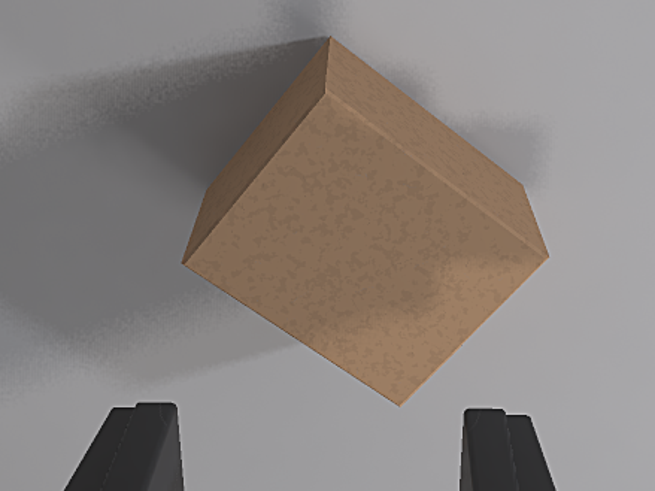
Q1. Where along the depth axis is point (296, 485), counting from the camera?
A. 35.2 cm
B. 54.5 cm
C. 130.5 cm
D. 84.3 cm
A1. A

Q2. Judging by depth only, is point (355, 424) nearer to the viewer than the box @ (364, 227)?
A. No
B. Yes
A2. A

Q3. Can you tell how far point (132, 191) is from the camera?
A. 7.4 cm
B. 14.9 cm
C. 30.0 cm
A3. C

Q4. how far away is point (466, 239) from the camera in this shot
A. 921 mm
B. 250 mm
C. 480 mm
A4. B

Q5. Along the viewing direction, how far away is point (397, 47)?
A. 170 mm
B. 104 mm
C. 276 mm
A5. C

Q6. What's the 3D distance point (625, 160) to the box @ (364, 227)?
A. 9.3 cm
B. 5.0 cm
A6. A

